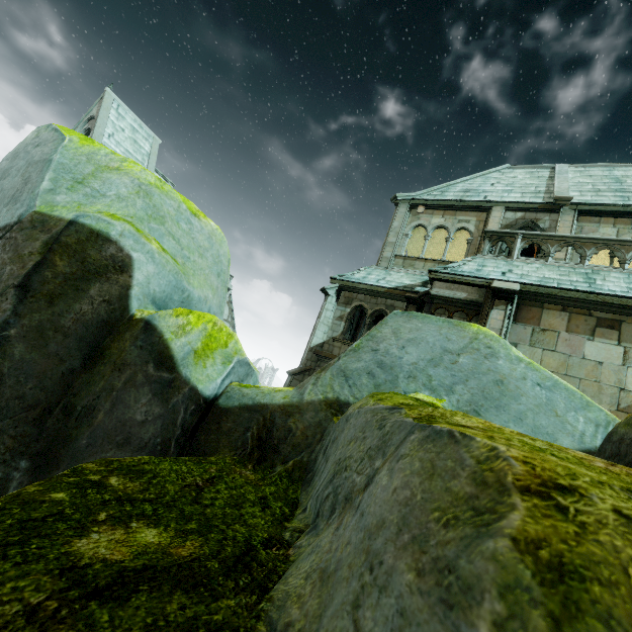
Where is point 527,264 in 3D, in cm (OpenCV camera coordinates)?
(720, -175, 1108)

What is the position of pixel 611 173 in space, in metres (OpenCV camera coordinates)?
(14.87, -7.17, 16.43)

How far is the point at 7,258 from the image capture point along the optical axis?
2.22 meters

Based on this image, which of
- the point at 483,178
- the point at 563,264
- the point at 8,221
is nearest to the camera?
the point at 8,221

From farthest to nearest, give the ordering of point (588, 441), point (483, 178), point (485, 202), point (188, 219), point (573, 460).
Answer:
point (483, 178) → point (485, 202) → point (188, 219) → point (588, 441) → point (573, 460)

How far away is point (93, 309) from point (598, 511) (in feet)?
9.51

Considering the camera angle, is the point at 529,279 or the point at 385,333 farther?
the point at 529,279

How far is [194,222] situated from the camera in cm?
365

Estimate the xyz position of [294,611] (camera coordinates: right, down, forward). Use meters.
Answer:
(-0.05, 0.73, 0.80)

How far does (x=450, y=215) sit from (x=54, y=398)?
16.8 metres

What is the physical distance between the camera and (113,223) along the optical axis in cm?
265

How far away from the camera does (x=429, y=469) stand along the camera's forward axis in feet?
2.49

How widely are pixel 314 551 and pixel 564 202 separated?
1680 cm

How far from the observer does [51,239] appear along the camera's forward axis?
2318 mm

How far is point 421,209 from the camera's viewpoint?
16.4 metres

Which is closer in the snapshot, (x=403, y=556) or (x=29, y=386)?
(x=403, y=556)

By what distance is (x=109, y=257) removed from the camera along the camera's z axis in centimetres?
259

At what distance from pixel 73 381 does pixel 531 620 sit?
2785 millimetres

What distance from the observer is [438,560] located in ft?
1.74

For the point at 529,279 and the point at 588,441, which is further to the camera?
the point at 529,279

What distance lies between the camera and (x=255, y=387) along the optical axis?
2.65 metres

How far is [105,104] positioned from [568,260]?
34.3 m

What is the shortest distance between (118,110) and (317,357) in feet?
96.1
